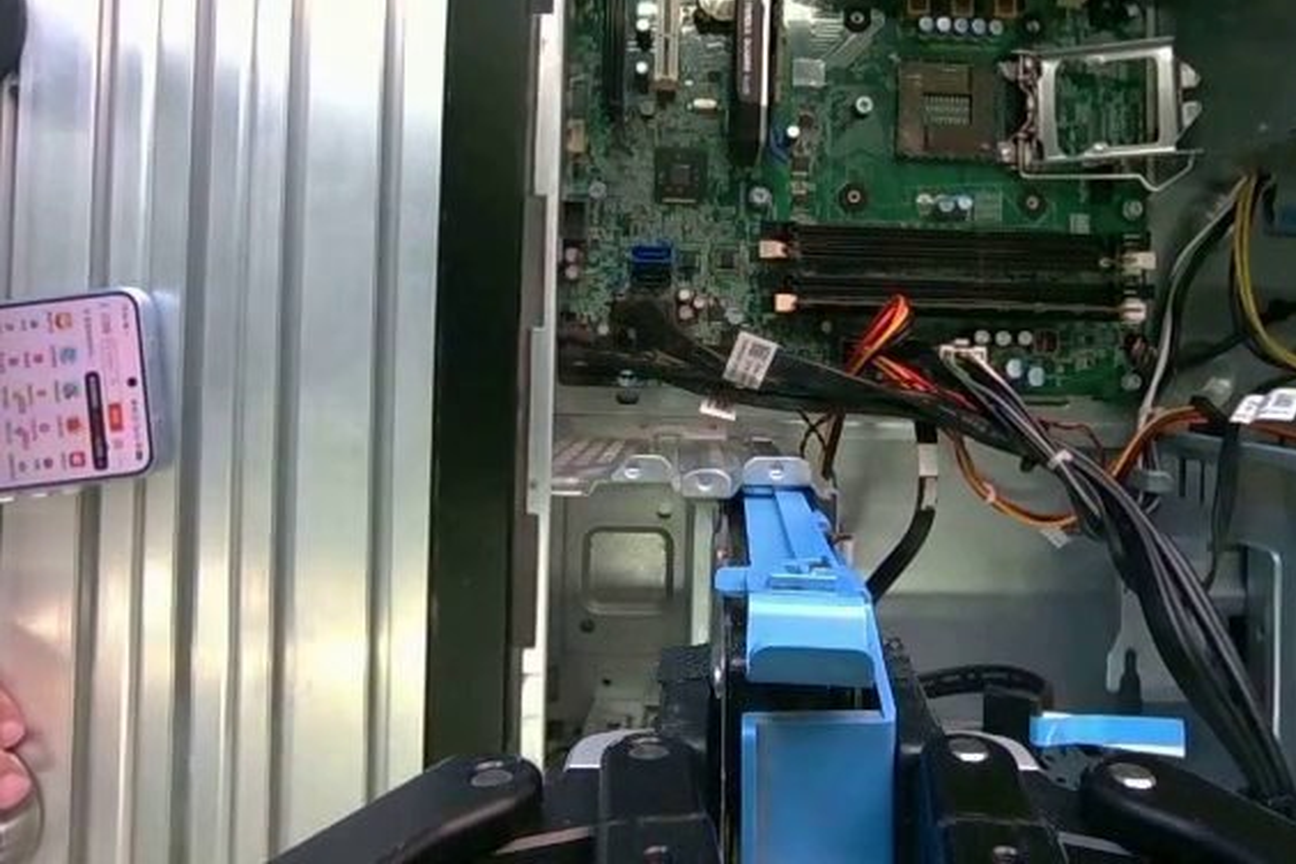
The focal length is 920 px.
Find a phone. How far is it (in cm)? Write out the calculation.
Position in the image: (79, 357)
Edges: (69, 297), (85, 480)
Size in the image = √((85 - 69)² + (480 - 297)²) = 184 px
Physical size ≈ 7.4 cm
Depth = focal length · physical size / size in the image = 920 · 7.4 / 184 = 37.0 cm
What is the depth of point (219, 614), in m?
0.374
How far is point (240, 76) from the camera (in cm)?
37.9
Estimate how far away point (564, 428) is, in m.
0.372
